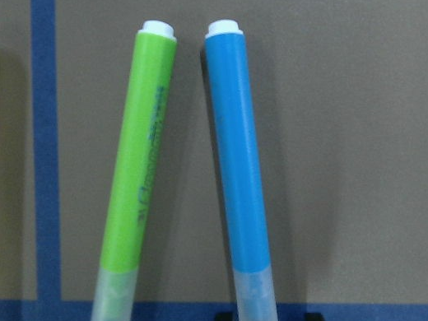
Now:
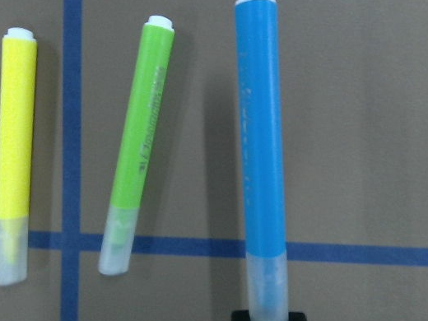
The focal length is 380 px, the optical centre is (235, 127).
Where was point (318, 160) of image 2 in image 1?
[364, 198]
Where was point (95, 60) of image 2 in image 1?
[74, 78]
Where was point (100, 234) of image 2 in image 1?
[88, 303]
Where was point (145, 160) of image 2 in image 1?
[144, 208]
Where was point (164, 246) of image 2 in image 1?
[170, 314]
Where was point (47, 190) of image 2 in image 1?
[16, 247]
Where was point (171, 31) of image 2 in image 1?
[173, 40]
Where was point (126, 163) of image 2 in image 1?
[119, 213]
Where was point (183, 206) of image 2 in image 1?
[193, 262]
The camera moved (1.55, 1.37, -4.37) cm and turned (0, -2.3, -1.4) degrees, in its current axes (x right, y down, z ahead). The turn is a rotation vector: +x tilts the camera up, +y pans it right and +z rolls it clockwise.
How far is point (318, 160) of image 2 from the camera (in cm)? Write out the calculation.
In image 1: (364, 198)
Lens distortion: small
Corrected for the turn = (364, 198) rotated by (0, 2.3, 1.4) degrees = (379, 202)
Disparity in x = 379 − 318 = 61 px
Pixels from centre = 379 − 235 = 144 px
Depth = (focal length × move right − pixels from centre × move ahead) ÷ disparity = (380 × 1.55 − 144 × (-4.37)) ÷ 61 = (589 − (-629.28)) ÷ 61 = 1218.28 ÷ 61 = 20.0 cm
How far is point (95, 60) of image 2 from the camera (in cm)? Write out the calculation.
In image 1: (74, 78)
Lens distortion: small
Corrected for the turn = (74, 78) rotated by (0, 2.3, 1.4) degrees = (93, 75)
Disparity in y = 75 − 60 = 15 px
Pixels from centre = 75 − 127 = -52 px
Depth = (focal length × move down − pixels from centre × move ahead) ÷ disparity = (380 × 1.37 − (-52) × (-4.37)) ÷ 15 = (520.6 − 227.24) ÷ 15 = 293.36 ÷ 15 = 19.6 cm
